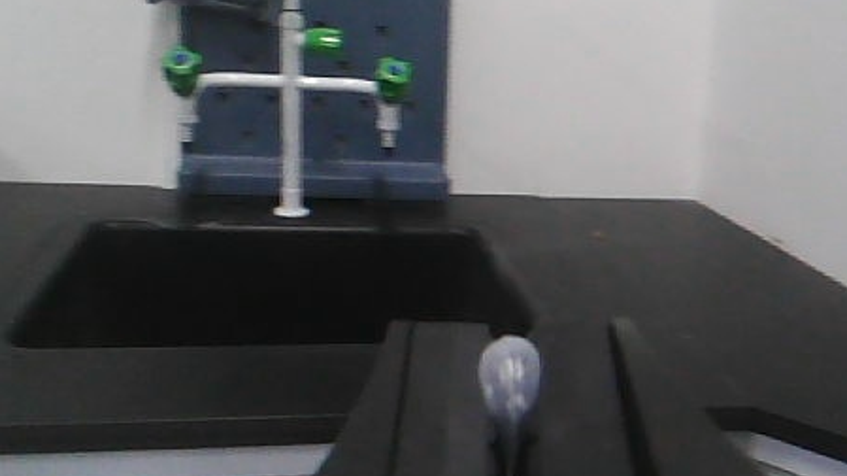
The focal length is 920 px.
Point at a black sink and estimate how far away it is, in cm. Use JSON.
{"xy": [248, 282], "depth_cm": 121.5}
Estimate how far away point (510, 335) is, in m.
1.028
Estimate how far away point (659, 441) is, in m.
0.092
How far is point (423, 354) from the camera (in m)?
0.112
